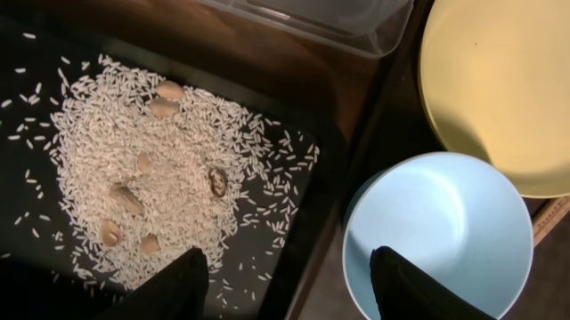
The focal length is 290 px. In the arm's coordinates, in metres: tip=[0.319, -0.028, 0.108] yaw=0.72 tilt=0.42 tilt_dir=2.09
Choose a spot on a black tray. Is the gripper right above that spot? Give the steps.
Black tray: at (24, 272)
Going straight down, the gripper lands at: (271, 199)
Error right in the picture: about -0.174 m
Error up in the picture: about -0.053 m
Picture right, in the arm's axes = (cos(yaw), sin(yaw)) = (cos(0.72), sin(0.72)) = (0.752, 0.659)
Picture up, in the arm's axes = (-sin(yaw), cos(yaw)) = (-0.659, 0.752)
Move = error right * picture right + error up * picture up = -0.174 * (0.752, 0.659) + (-0.053) * (-0.659, 0.752) = (-0.096, -0.155) m
Goal = tip + move = (0.319, -0.028) + (-0.096, -0.155) = (0.223, -0.183) m
Length of the move = sqrt((-0.096)^2 + (-0.155)^2) = 0.182 m
Lined up (within 0.02 m)? 0.182 >= 0.02, so no
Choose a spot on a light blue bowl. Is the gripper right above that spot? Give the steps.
Light blue bowl: at (438, 208)
Going straight down, the gripper lands at: (271, 199)
Error right in the picture: about 0.126 m
Error up in the picture: about -0.008 m
Picture right, in the arm's axes = (cos(yaw), sin(yaw)) = (cos(0.72), sin(0.72)) = (0.752, 0.659)
Picture up, in the arm's axes = (-sin(yaw), cos(yaw)) = (-0.659, 0.752)
Move = error right * picture right + error up * picture up = 0.126 * (0.752, 0.659) + (-0.008) * (-0.659, 0.752) = (0.100, 0.077) m
Goal = tip + move = (0.319, -0.028) + (0.100, 0.077) = (0.419, 0.049) m
Length of the move = sqrt(0.100^2 + 0.077^2) = 0.126 m
Lined up (within 0.02 m)? 0.126 >= 0.02, so no
